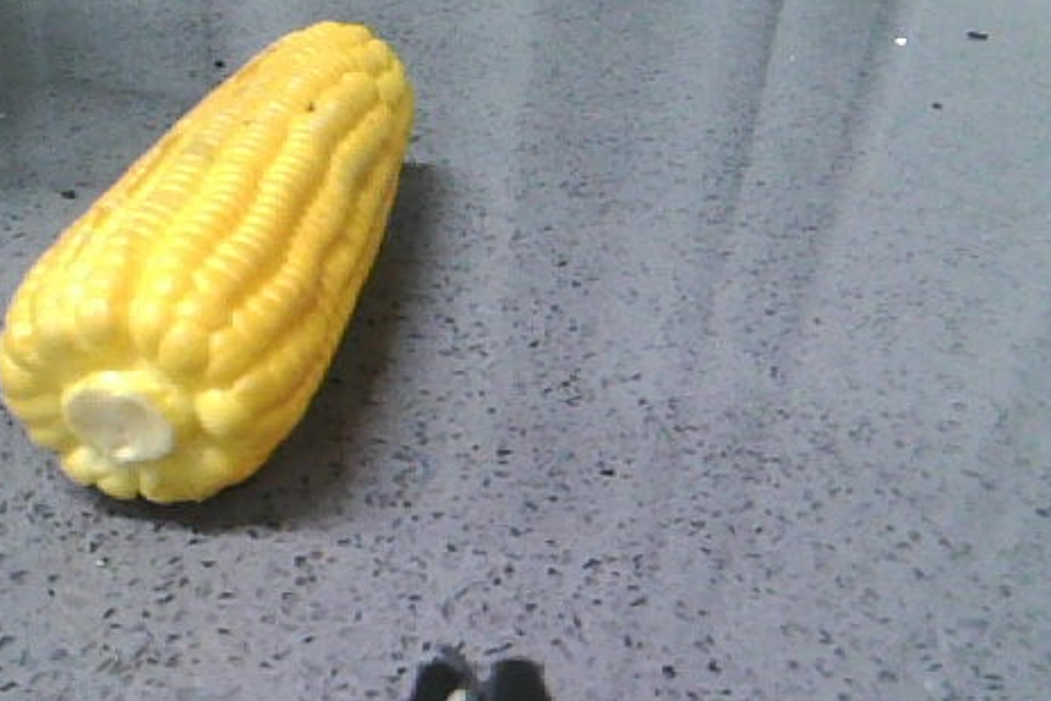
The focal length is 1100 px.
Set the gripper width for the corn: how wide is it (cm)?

Around 5.0 cm across.

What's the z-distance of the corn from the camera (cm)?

18.0 cm, roughly.

